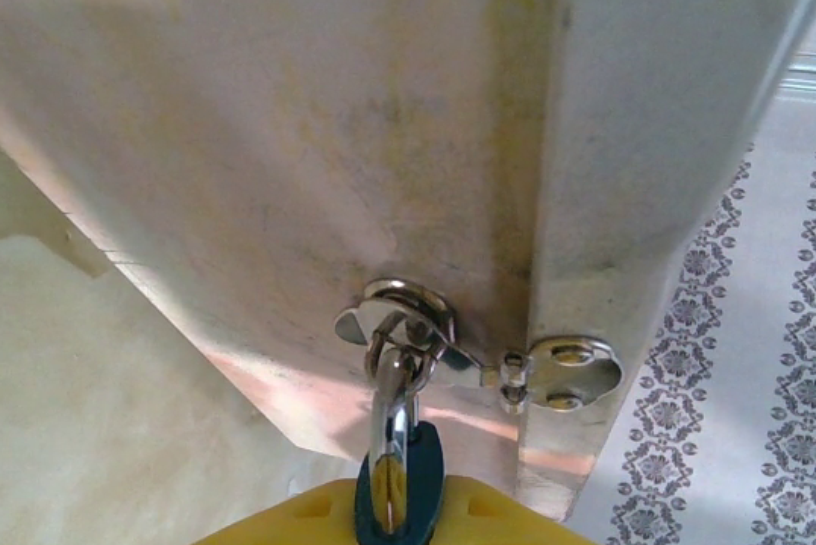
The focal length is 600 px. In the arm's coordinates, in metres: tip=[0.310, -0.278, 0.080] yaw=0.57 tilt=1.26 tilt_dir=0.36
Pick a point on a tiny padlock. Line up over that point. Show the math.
Tiny padlock: pixel (404, 462)
Going straight down, the gripper lands at: (66, 411)
Gap right in the picture ≈ -0.007 m (as if seen from straight overhead; perspective puts the point's pixel right of the landing spot)
Gap up in the picture ≈ 0.024 m (as if seen from straight overhead; perspective puts the point's pixel below the landing spot)
Picture right, in the arm's axes = (cos(yaw), sin(yaw)) = (cos(0.57), sin(0.57)) = (0.842, 0.540)
Picture up, in the arm's axes = (-sin(yaw), cos(yaw)) = (-0.540, 0.842)
Move = gap right · picture right + gap up · picture up = -0.007 · (0.842, 0.540) + 0.024 · (-0.540, 0.842) = (-0.019, 0.016) m
Goal = tip + move = (0.310, -0.278) + (-0.019, 0.016) = (0.291, -0.262) m
Length of the move = √((-0.019)² + 0.016²) = 0.025 m
Lined up before moving (within 0.02 m)? 0.025 ≥ 0.02, so no
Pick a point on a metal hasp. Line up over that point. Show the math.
Metal hasp: pixel (404, 319)
Going straight down, the gripper lands at: (66, 411)
Gap right in the picture ≈ 0.002 m
Gap up in the picture ≈ 0.038 m
Picture right, in the arm's axes = (cos(yaw), sin(yaw)) = (cos(0.57), sin(0.57)) = (0.842, 0.540)
Picture up, in the arm's axes = (-sin(yaw), cos(yaw)) = (-0.540, 0.842)
Move = gap right · picture right + gap up · picture up = 0.002 · (0.842, 0.540) + 0.038 · (-0.540, 0.842) = (-0.019, 0.033) m
Goal = tip + move = (0.310, -0.278) + (-0.019, 0.033) = (0.291, -0.245) m
Length of the move = √((-0.019)² + 0.033²) = 0.038 m
Lined up before moving (within 0.02 m)? 0.038 ≥ 0.02, so no
